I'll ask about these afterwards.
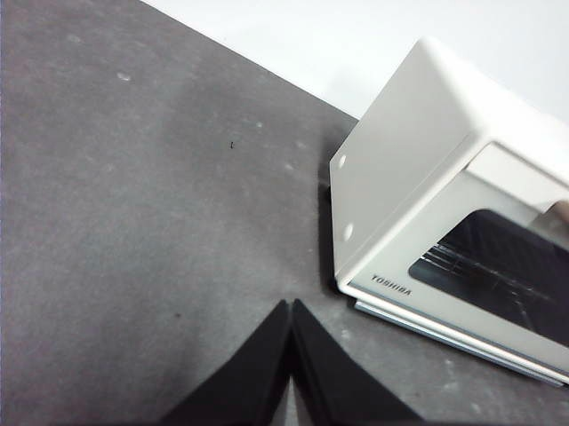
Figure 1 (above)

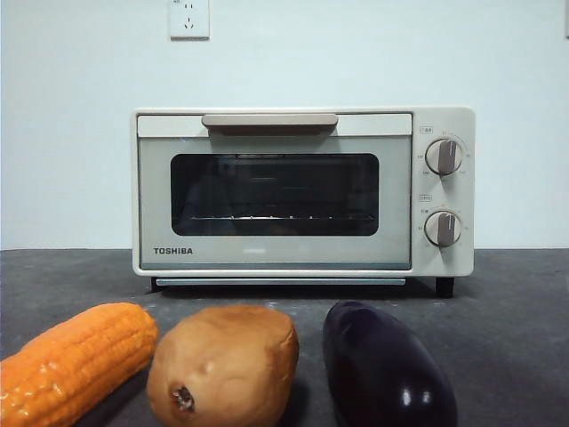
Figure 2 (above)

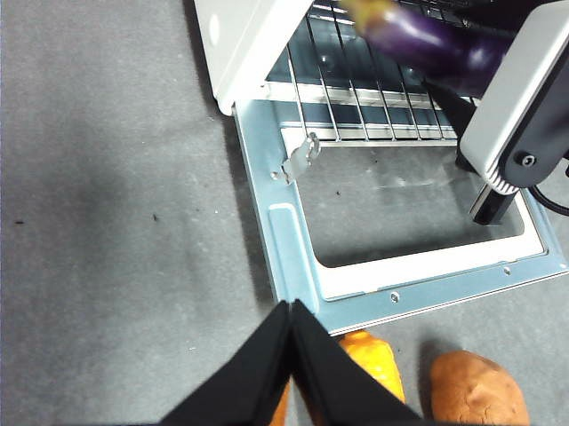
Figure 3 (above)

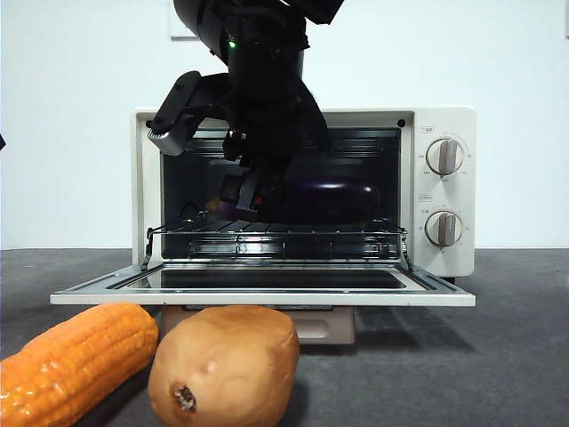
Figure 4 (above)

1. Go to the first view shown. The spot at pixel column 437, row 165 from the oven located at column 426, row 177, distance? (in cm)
1.1
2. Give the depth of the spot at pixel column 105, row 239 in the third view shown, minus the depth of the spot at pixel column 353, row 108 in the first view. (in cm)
-50.8
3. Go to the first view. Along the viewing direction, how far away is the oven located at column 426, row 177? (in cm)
29.4
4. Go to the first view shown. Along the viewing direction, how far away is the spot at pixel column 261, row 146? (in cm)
52.1
